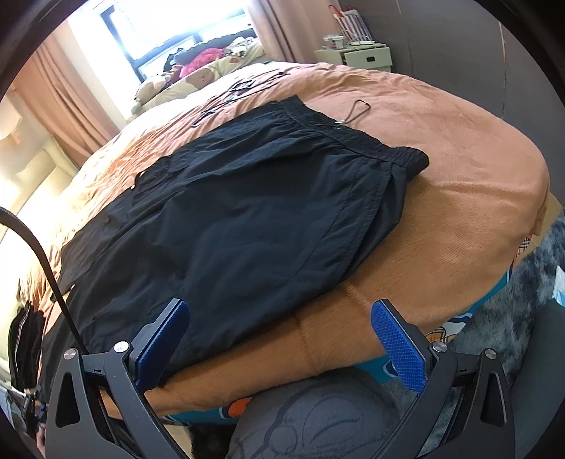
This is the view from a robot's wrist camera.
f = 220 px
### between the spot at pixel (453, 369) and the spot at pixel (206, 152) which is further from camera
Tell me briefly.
I'd go with the spot at pixel (206, 152).

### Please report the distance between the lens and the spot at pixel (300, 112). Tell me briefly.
Depth: 340 mm.

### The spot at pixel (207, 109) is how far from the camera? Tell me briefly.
The camera is 648 mm from the spot at pixel (207, 109).

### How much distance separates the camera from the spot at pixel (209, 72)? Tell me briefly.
1153 mm or so.

